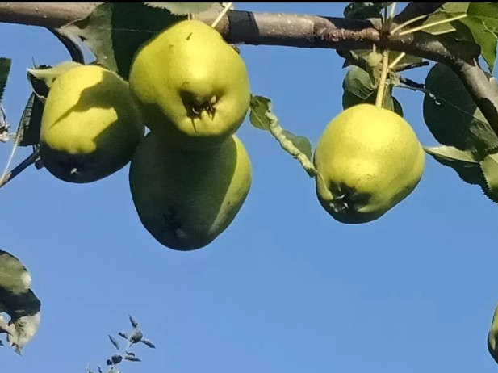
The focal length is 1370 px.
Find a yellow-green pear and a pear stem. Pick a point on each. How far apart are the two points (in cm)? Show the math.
Yellow-green pear: at (191, 85), depth ≈ 69.8 cm
Pear stem: at (382, 78), depth ≈ 82.8 cm
Gap across the image ≈ 10.3 cm
Depth gap = 82.8 − 69.8 = 13.0 cm
Distance = √(gap across the image² + depth gap²) = √(10.3² + 13.0²) = 16.6 cm
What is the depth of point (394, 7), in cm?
77.8
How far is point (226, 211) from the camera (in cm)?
80.2
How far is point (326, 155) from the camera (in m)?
0.81
